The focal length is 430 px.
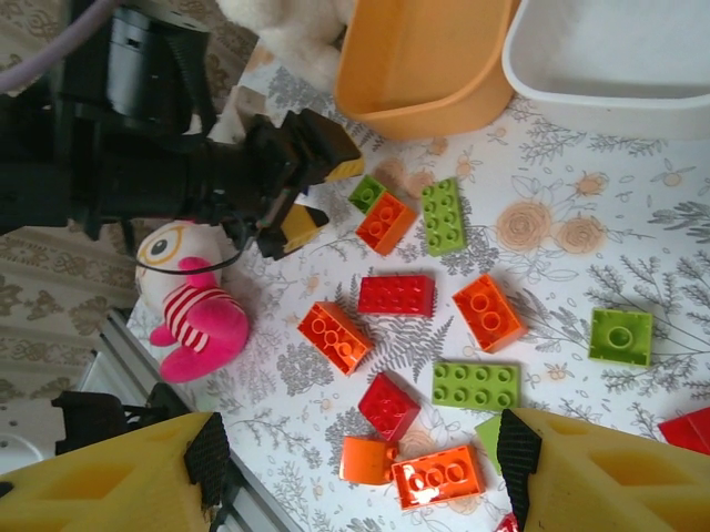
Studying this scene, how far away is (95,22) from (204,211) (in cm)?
11.9

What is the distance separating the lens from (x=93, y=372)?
0.671 metres

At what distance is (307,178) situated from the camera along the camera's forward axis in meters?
0.308

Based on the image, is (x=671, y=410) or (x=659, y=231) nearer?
(x=671, y=410)

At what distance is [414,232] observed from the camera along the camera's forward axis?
1.271 ft

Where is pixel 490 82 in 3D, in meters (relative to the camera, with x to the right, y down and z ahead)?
(0.099, -0.137, 0.322)

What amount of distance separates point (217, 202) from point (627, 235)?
27.5cm

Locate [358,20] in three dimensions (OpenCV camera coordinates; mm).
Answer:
(1, -245, 429)

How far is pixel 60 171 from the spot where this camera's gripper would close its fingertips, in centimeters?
21.4

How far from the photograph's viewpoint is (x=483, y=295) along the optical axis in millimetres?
311

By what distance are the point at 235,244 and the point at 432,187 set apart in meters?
0.173

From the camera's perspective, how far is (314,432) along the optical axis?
1.286 feet

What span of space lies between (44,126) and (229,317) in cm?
24.7

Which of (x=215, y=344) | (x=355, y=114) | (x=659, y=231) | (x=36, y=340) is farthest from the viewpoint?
(x=36, y=340)

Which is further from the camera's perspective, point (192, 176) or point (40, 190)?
point (192, 176)

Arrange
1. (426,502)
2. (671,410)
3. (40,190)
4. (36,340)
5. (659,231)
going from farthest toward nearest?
(36,340)
(426,502)
(659,231)
(671,410)
(40,190)

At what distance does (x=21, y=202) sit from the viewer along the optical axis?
21.4cm

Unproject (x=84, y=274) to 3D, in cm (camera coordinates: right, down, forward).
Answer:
(-41.6, 1.3, 65.4)

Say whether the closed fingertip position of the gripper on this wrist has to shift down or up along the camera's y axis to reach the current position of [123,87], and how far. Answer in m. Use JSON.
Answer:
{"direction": "up", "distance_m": 0.128}

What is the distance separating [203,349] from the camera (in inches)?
17.66

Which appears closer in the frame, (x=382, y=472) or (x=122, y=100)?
(x=122, y=100)

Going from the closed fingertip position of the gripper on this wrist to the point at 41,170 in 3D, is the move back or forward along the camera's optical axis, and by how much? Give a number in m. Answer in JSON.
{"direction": "forward", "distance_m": 0.119}

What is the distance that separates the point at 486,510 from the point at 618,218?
217 mm

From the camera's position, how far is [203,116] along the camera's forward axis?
0.832ft

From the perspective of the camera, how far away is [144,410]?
1.666 ft

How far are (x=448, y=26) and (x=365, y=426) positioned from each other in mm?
387

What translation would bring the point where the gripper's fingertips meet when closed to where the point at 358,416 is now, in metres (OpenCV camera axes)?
(-0.001, 0.093, 0.276)
